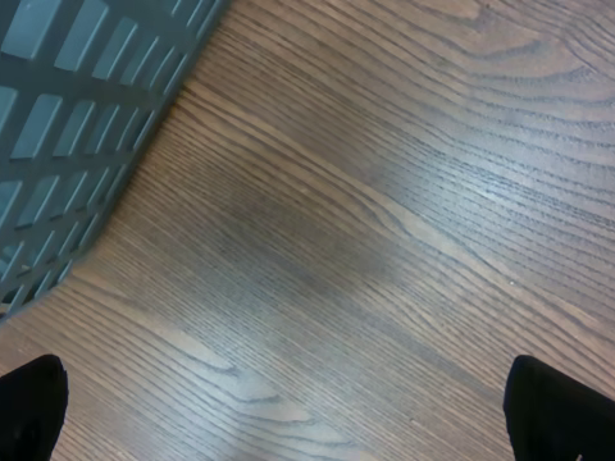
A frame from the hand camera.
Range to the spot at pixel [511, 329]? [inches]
Estimated at 11.0 in.
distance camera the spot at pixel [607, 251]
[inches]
Roughly 10.5 in.
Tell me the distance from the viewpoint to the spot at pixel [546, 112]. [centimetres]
25.7 cm, roughly.
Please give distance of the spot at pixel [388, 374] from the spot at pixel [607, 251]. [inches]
About 6.2 in, straight-line.
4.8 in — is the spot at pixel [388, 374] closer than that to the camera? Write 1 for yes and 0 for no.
0
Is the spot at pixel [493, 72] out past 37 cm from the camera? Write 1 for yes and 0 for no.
0
